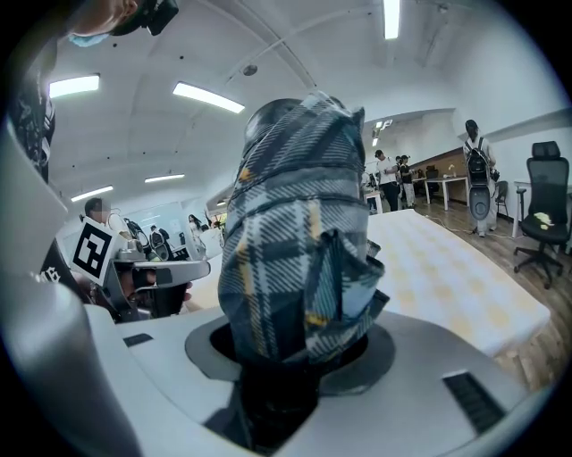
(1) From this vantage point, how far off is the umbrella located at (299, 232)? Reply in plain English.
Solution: The camera's distance to the umbrella located at (299, 232) comes out to 5 centimetres.
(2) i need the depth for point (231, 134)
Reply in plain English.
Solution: The camera sees point (231, 134) at a depth of 275 centimetres.
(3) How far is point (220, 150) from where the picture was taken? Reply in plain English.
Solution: In camera coordinates, point (220, 150) has a depth of 312 centimetres.
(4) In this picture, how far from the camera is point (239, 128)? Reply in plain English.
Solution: The depth of point (239, 128) is 264 centimetres.
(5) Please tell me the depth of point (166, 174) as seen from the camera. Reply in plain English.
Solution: In this image, the depth of point (166, 174) is roughly 310 centimetres.
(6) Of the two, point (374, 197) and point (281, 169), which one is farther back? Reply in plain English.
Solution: In terms of distance to the camera, between point (374, 197) and point (281, 169) the larger belongs to point (374, 197).
